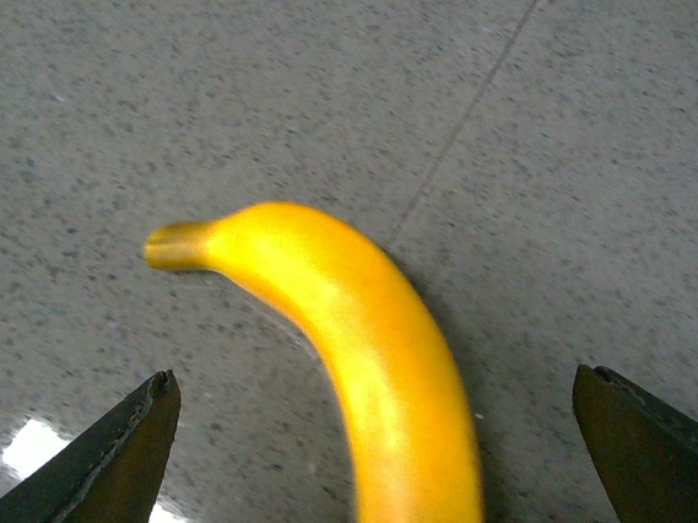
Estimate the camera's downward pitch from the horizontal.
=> 69°
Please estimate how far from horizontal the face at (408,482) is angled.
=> 9°
